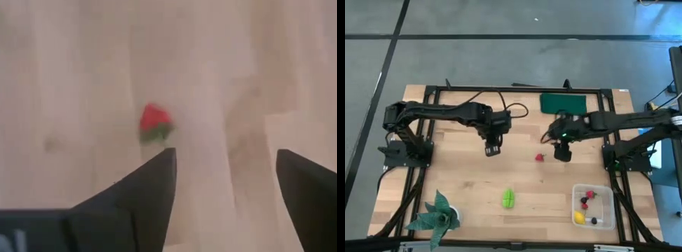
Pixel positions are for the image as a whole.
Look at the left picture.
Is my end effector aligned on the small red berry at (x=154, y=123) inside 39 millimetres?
no
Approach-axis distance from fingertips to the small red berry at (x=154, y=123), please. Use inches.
6.2 inches
